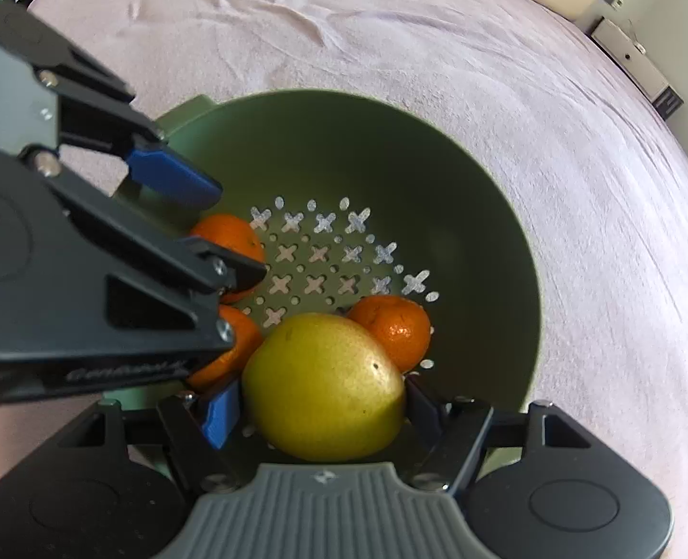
The estimated depth of the spot at pixel column 566, row 319 from the camera is two hundred sixty-eight millimetres.
Given the spot at pixel column 182, row 519 and the spot at pixel column 183, row 166, the farther one from the lens is the spot at pixel column 183, row 166.
In this image, the depth of the spot at pixel column 529, row 68 is roughly four hundred eighty-nine millimetres.
The direct distance between the spot at pixel column 182, row 519 and the spot at pixel column 525, row 219 works out to three hundred thirty-six millimetres.
The scene depth at the spot at pixel column 445, row 226 is two hundred seven millimetres.
In the real scene, the spot at pixel column 566, row 319 and the spot at pixel column 445, row 226 are separated by one hundred sixty millimetres, point to point.
The spot at pixel column 399, row 85 has a depth from the camera of three hundred thirty-two millimetres.
The distance separating the spot at pixel column 183, row 166 and the spot at pixel column 529, row 68 is roughly six hundred twenty-three millimetres.
